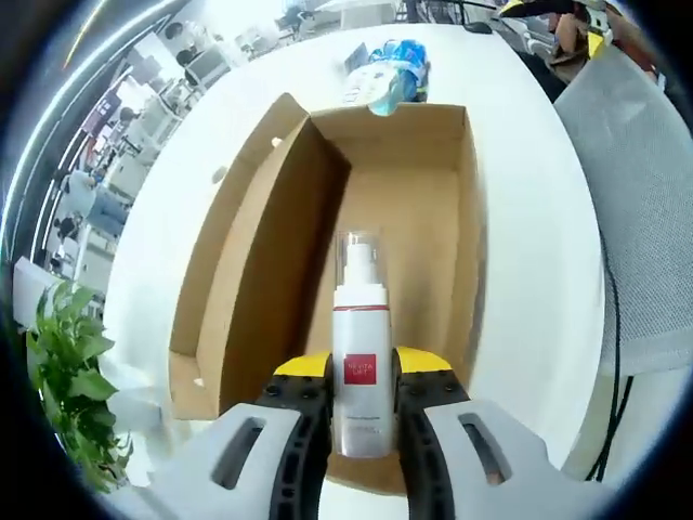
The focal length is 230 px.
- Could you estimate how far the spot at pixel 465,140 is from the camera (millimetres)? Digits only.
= 172
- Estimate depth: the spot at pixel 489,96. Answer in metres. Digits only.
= 0.266
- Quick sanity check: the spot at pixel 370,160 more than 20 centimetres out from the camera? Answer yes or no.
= yes
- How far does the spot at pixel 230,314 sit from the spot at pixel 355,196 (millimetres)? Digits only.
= 180
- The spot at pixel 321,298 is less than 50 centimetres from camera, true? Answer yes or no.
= yes
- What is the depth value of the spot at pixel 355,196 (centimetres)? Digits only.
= 25.7
